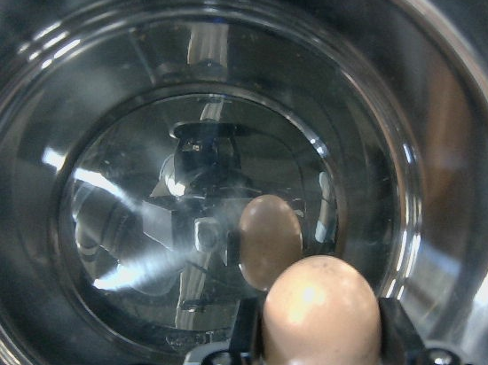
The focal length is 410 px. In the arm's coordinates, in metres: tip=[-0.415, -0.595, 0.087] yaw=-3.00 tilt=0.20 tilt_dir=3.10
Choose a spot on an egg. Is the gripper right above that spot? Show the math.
Egg: pixel (321, 315)
Spot straight below the gripper: (318, 322)
Error right in the image ≈ -0.007 m
Error up in the image ≈ 0.017 m
Image right, in the arm's axes = (cos(yaw), sin(yaw)) = (cos(-3.00), sin(-3.00)) = (-0.990, -0.141)
Image up, in the arm's axes = (-sin(yaw), cos(yaw)) = (0.141, -0.990)
Move = error right × image right + error up × image up = -0.007 × (-0.990, -0.141) + 0.017 × (0.141, -0.990) = (0.009, -0.016) m
Goal = tip + move = (-0.415, -0.595) + (0.009, -0.016) = (-0.406, -0.611) m
Length of the move = √(0.009² + (-0.016)²) = 0.018 m
Lined up (within 0.02 m)? 0.018 < 0.02, so yes
